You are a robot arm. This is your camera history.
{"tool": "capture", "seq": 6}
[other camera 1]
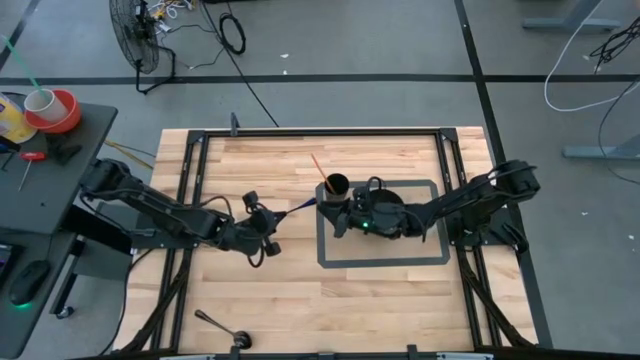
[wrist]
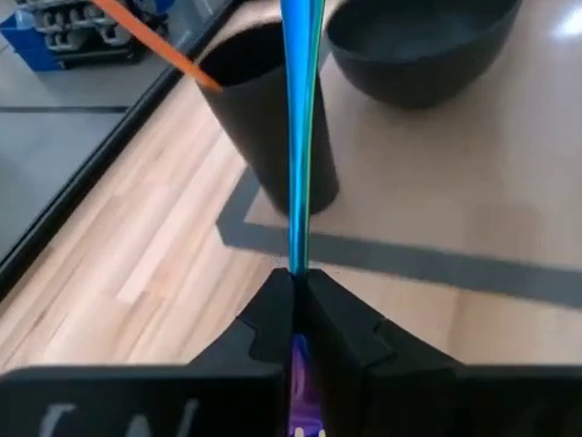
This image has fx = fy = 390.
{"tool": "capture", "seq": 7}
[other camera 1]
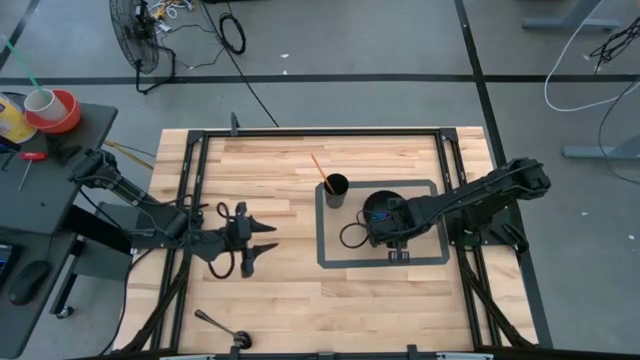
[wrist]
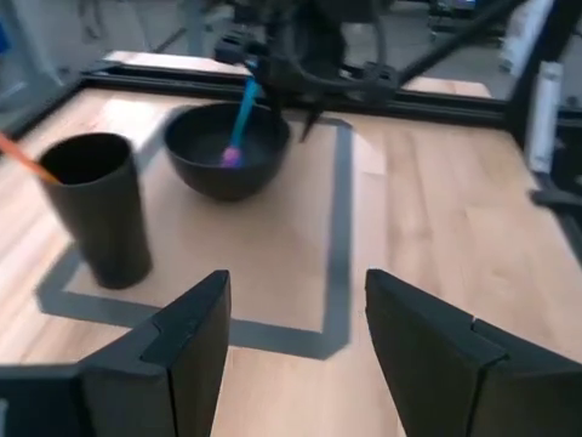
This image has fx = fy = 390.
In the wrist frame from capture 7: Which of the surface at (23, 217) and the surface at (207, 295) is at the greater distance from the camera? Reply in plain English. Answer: The surface at (23, 217) is the farther one.
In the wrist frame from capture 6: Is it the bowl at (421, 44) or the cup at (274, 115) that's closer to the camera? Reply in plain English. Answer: The cup, it seems.
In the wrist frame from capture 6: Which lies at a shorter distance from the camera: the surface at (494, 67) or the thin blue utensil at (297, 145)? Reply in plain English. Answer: The thin blue utensil at (297, 145) sits closer.
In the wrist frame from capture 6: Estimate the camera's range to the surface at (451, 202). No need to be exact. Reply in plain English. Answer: It's 30 centimetres away.
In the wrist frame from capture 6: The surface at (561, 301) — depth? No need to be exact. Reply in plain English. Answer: The depth is 23 centimetres.
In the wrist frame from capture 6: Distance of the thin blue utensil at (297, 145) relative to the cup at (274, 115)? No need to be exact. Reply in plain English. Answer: roughly 14 centimetres
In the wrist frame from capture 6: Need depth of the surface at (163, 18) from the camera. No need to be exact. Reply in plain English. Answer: Its depth is about 342 centimetres.
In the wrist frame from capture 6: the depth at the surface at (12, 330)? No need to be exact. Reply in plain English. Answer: 34 centimetres, roughly.
